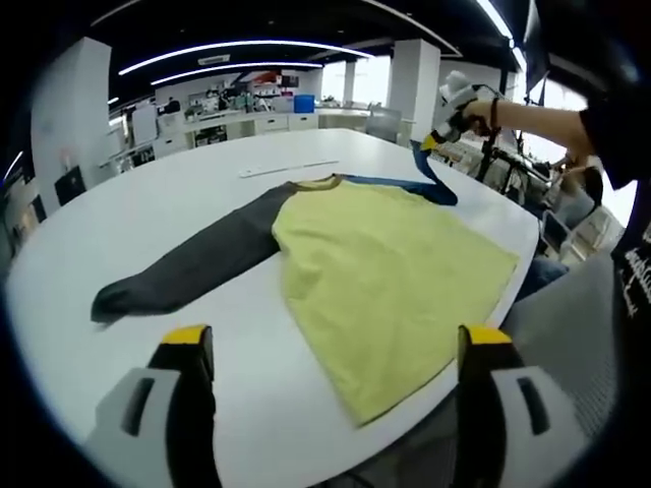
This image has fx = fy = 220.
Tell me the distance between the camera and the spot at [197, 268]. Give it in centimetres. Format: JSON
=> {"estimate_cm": 24.3}
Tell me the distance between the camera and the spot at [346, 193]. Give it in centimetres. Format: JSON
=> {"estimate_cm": 43.4}
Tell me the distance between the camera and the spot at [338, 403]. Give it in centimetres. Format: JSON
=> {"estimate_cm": 13.9}
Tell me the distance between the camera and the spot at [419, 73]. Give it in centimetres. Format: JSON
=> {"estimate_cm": 317.5}
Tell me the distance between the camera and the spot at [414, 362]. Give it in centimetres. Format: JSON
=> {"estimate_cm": 17.0}
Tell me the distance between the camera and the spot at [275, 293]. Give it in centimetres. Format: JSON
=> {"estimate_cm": 23.1}
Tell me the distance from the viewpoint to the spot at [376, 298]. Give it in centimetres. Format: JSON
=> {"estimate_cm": 23.2}
